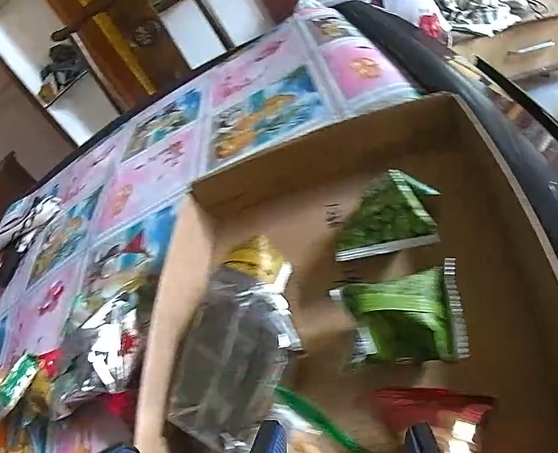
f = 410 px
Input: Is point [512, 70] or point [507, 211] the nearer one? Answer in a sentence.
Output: Of point [507, 211] and point [512, 70], the one nearer the lens is point [507, 211].
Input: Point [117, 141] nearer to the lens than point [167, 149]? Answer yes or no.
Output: No.
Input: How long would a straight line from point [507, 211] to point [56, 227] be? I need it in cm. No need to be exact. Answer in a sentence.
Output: Going straight from point [507, 211] to point [56, 227] covers 56 cm.
